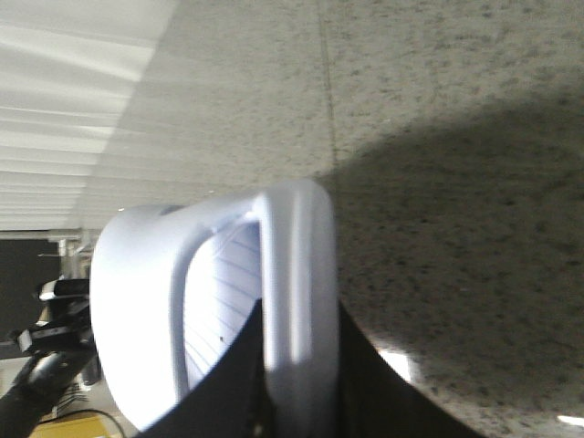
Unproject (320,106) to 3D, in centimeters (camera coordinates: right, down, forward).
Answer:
(1.9, -6.3, 27.5)

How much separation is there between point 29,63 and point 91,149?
1.175ft

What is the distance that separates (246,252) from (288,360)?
9.7cm

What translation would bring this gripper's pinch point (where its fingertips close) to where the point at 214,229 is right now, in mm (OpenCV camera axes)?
(-25, -26, 15)

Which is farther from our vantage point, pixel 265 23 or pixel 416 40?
pixel 265 23

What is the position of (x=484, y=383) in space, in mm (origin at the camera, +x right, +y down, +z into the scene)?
(74, 66, 171)

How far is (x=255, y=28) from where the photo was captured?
0.360 meters

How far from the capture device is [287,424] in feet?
0.254

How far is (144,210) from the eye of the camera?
197 millimetres

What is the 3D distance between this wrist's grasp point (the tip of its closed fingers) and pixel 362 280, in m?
0.124

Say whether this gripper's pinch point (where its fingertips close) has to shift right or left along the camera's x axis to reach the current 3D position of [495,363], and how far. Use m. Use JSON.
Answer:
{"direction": "right", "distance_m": 0.073}

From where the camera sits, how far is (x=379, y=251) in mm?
225

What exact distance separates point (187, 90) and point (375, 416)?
1.622 ft

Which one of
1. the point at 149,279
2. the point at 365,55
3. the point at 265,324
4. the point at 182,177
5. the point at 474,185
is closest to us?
the point at 265,324

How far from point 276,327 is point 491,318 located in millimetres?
118

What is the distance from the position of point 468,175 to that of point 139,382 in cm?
14.8

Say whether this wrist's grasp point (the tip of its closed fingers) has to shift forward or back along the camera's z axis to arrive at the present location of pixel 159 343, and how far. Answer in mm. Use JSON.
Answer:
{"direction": "forward", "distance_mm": 27}

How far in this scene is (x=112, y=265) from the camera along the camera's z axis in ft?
0.599

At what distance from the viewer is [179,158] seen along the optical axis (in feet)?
1.754

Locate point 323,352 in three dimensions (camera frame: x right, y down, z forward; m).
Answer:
(0.006, 0.026, 0.082)

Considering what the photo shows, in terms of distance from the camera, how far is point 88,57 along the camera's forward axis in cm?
66.1

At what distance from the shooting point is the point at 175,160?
21.48 inches

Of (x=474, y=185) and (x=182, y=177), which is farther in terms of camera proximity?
(x=182, y=177)

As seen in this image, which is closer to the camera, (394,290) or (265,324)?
(265,324)

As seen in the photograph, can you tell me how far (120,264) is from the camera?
175 millimetres

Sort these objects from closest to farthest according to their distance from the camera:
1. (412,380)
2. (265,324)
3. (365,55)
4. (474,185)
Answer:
(265,324) → (474,185) → (412,380) → (365,55)

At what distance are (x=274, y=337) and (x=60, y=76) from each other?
2.510 feet
